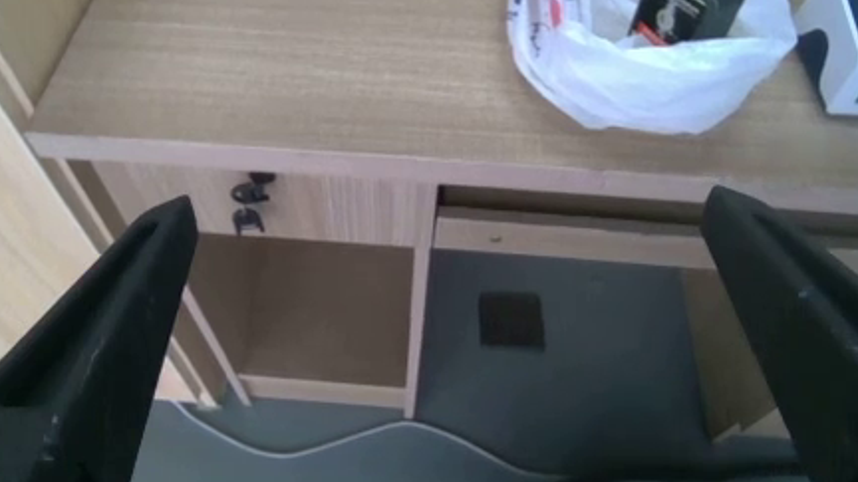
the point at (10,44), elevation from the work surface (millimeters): 42
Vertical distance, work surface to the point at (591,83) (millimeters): 51
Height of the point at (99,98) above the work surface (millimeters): 0
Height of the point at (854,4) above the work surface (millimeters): 62
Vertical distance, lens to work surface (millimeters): 361
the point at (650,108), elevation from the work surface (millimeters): 45
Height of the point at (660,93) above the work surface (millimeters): 58
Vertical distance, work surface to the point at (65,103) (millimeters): 0
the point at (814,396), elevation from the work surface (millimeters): 270
